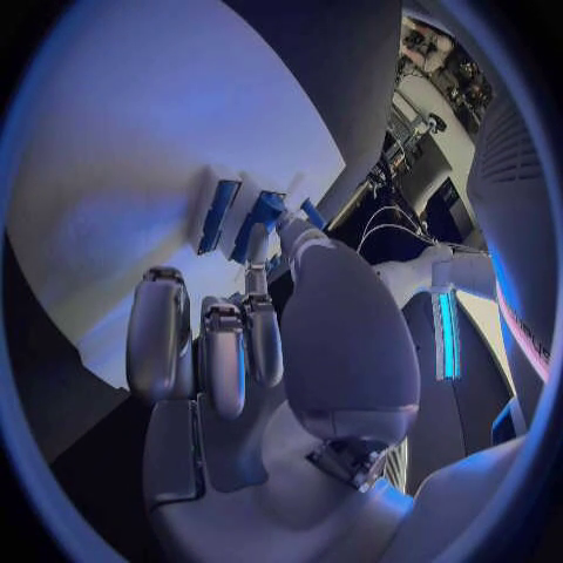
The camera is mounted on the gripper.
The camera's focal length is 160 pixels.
### I want to know how far point column 321, row 135 is from the camera.
141 millimeters

### Tell me whether point column 289, row 174 is closer to the camera than point column 391, row 284. (yes/no)
yes

### What's the camera-distance offset of point column 275, row 150 beyond point column 156, row 224?
35 millimeters

### Point column 185, row 260 or point column 224, row 271: which one is nearer the camera?
point column 185, row 260

### If you measured straight from point column 156, row 224 to point column 224, row 271 with a ruler, what would you get?
130 millimeters

